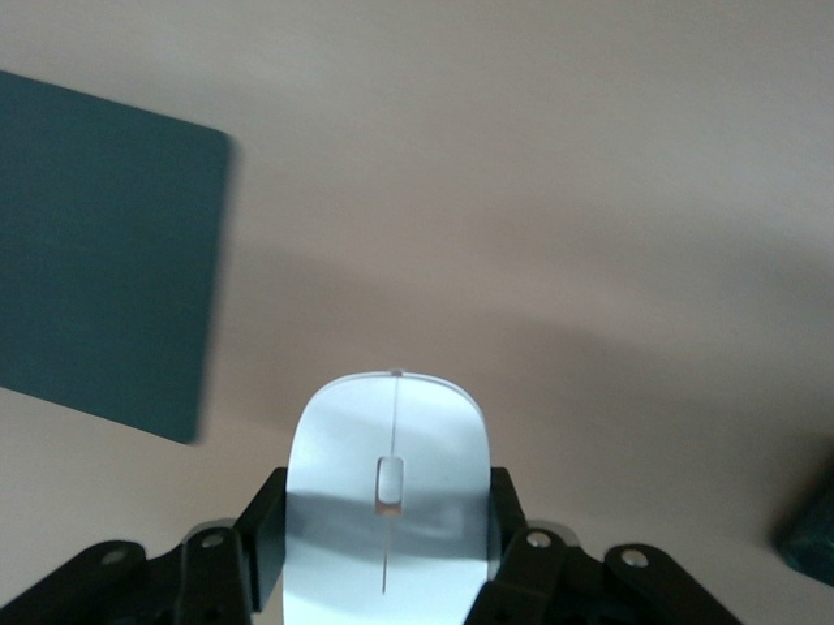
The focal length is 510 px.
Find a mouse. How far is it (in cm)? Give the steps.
Pixel: (388, 465)
Endpoints: (287, 498), (488, 498)
Size in pixels = 488 - 287 = 201 px
True size ≈ 5.3 cm
Distance from the camera = focal length · true size / size in pixels = 510 · 5.3 / 201 = 13.4 cm
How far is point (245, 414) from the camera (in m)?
0.331
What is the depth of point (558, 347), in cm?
29.0
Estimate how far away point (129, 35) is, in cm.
26.7
